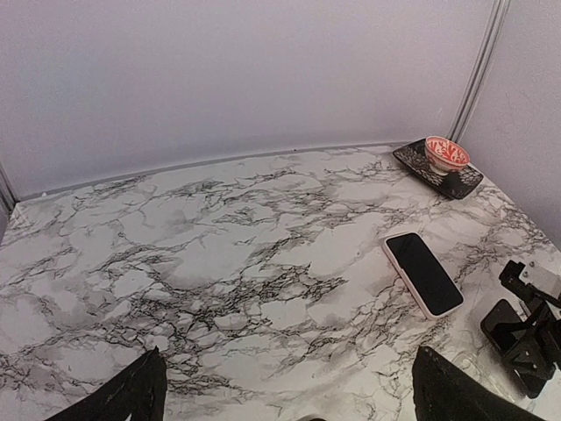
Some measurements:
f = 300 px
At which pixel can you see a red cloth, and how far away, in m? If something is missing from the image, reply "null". null
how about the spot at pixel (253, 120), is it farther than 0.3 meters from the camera yes
